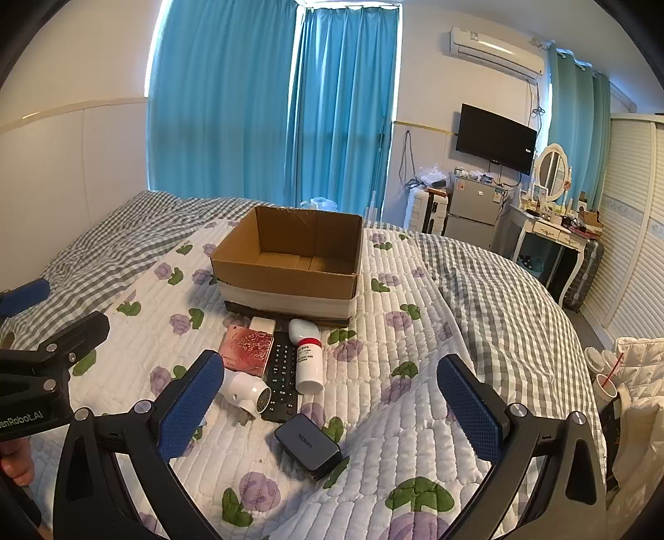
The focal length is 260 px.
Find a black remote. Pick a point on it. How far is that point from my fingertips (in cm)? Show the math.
Where the fingertips would meet: pixel (334, 349), depth ≈ 12.9 cm
Black remote: pixel (284, 374), depth ≈ 32.7 cm
Forward = object depth - fingertip depth = 32.7 - 12.9 = 19.8 cm
Right of the fingertips ≈ -6.7 cm
Down from the fingertips ≈ 9.2 cm
Straight-line distance = sqrt(forward^2 + right^2 + down^2) = sqrt(19.8^2 + (-6.7)^2 + 9.2^2) = 22.8 cm
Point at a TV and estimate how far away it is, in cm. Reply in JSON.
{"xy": [496, 139], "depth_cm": 160.1}
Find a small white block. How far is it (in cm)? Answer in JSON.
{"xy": [262, 325], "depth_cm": 39.3}
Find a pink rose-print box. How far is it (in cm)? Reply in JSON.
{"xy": [248, 351], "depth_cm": 34.3}
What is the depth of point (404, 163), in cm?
203.6
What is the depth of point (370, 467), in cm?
17.1
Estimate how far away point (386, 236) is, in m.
0.647
